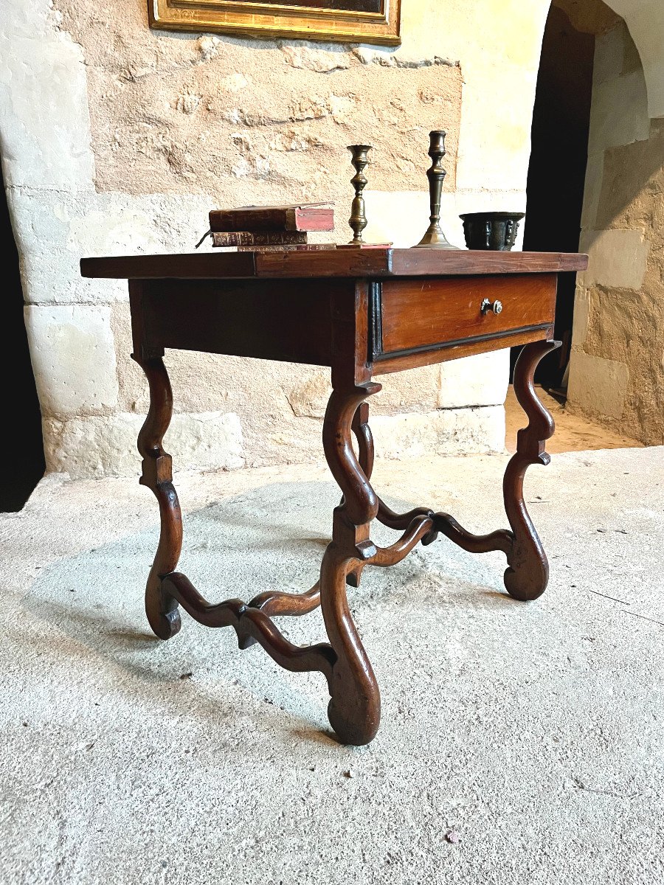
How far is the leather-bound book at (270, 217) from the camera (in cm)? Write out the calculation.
Opposite edges: (209, 221), (333, 217)
True size ≈ 20.8 cm
Size in pixels = √((333 - 209)² + (221 - 217)²) = 124 px
Focal length ≈ 640 px
Depth = focal length × true size / size in pixels = 640 × 20.8 / 124 = 107.4 cm
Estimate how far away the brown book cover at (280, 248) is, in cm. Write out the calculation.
Opposite edges: (236, 248), (337, 246)
True size ≈ 16.7 cm
Size in pixels = √((337 - 236)² + (248 - 246)²) = 101 px
Depth = focal length × true size / size in pixels = 640 × 16.7 / 101 = 105.8 cm
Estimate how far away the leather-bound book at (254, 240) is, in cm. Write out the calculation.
Opposite edges: (212, 239), (307, 239)
True size ≈ 16.1 cm
Size in pixels = 307 - 212 = 95 px
Depth = focal length × true size / size in pixels = 640 × 16.1 / 95 = 108.5 cm
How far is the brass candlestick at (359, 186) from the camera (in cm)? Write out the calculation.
Opposite edges: (359, 144), (352, 245)
True size ≈ 20.8 cm
Size in pixels = √((359 - 352)² + (245 - 144)²) = 101 px
Depth = focal length × true size / size in pixels = 640 × 20.8 / 101 = 131.8 cm
